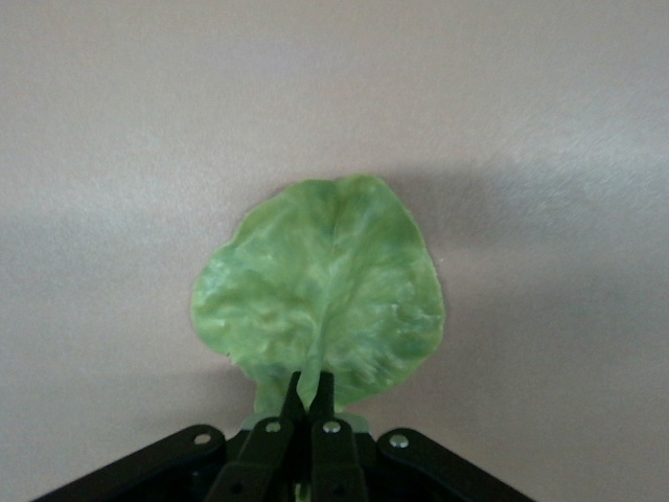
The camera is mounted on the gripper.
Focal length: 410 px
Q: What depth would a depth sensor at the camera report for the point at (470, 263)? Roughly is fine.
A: about 17 cm
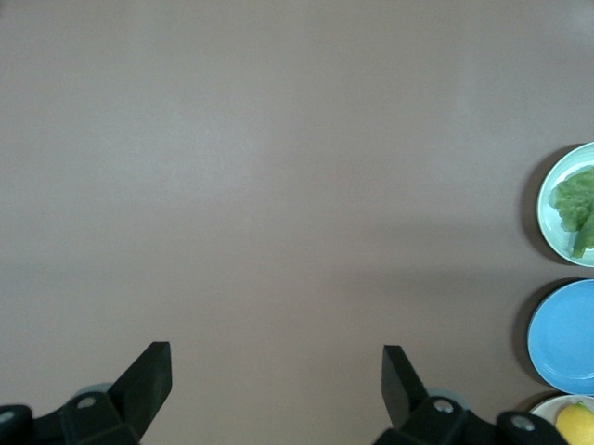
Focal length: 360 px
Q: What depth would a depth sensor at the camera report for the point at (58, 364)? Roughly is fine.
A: about 64 cm
